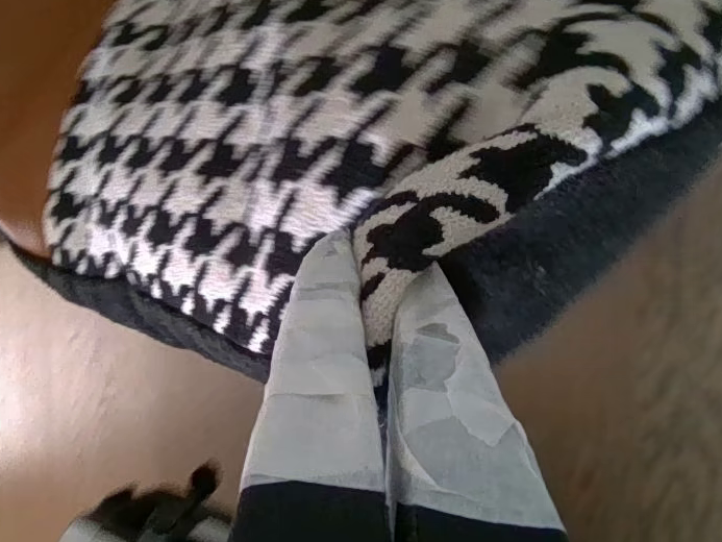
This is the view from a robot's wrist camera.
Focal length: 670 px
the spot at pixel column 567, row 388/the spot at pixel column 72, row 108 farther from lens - The spot at pixel column 567, row 388
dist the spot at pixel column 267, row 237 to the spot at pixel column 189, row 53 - 91 mm
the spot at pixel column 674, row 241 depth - 467 mm
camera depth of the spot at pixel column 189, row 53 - 233 mm
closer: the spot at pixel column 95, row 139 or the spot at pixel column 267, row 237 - The spot at pixel column 267, row 237
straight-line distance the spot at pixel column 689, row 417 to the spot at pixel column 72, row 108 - 431 mm
